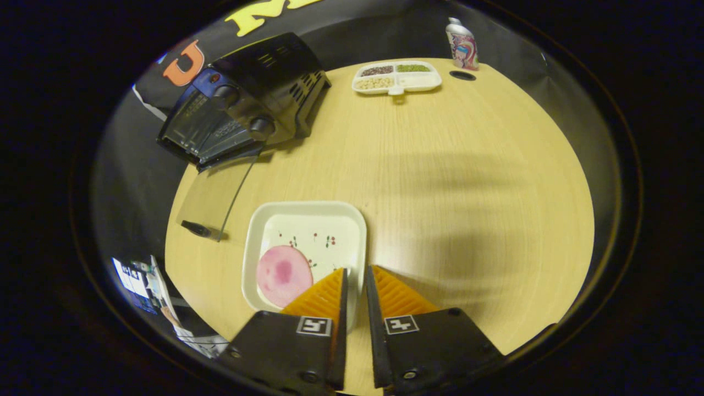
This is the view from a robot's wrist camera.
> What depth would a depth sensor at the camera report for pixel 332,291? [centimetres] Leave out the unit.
10.4
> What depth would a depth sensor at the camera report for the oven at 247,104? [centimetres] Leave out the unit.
14.4
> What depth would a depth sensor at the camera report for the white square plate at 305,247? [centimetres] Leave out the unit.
16.6
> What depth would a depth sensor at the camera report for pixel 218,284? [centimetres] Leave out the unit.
19.9
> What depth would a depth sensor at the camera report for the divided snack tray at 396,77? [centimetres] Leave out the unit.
21.9
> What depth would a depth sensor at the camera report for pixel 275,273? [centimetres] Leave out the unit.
16.0
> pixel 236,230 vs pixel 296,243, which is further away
pixel 236,230
